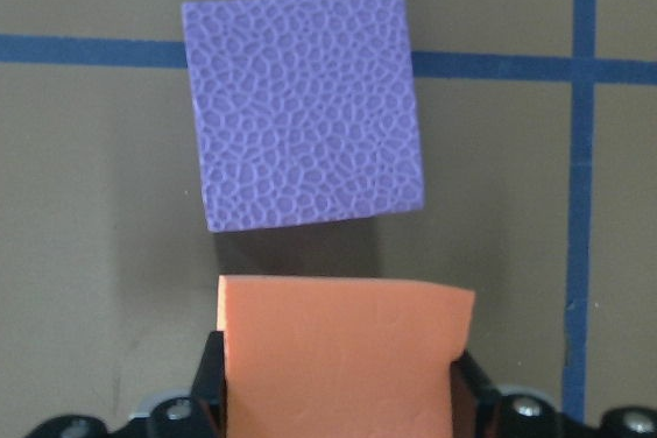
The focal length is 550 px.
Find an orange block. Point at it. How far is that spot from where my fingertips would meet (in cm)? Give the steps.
Where the fingertips would meet: pixel (333, 358), depth ≈ 15.9 cm
Orange block: pixel (339, 414), depth ≈ 12.9 cm
Ahead = object depth - fingertip depth = 12.9 - 15.9 = -3.0 cm
Right of the fingertips ≈ -0.1 cm
Down from the fingertips ≈ 0.6 cm
Distance = sqrt(ahead^2 + right^2 + down^2) = sqrt((-3.0)^2 + (-0.1)^2 + 0.6^2) = 3.1 cm
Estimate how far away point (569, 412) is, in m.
0.22
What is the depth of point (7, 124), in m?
0.19
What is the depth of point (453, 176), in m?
0.21
